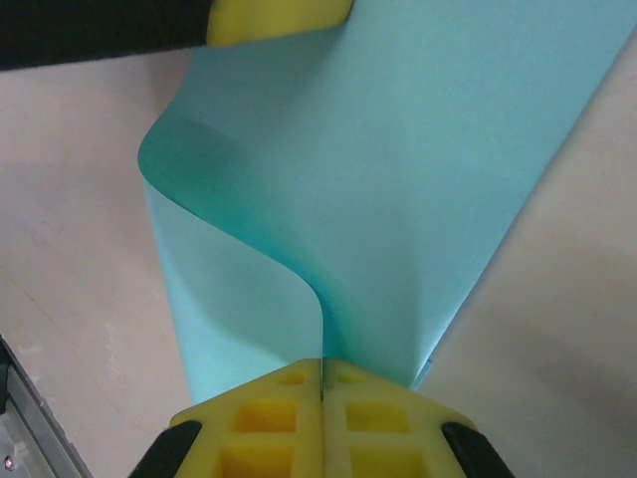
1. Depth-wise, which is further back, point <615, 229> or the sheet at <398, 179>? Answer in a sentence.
Between point <615, 229> and the sheet at <398, 179>, the greater distance from the camera belongs to the sheet at <398, 179>.
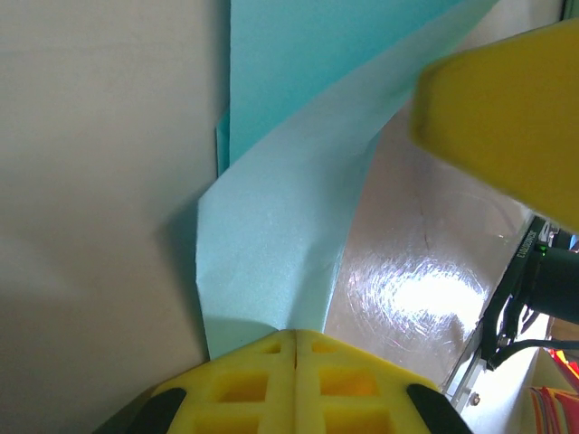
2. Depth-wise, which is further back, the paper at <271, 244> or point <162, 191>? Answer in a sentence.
Between the paper at <271, 244> and point <162, 191>, the greater distance from the camera belongs to the paper at <271, 244>.
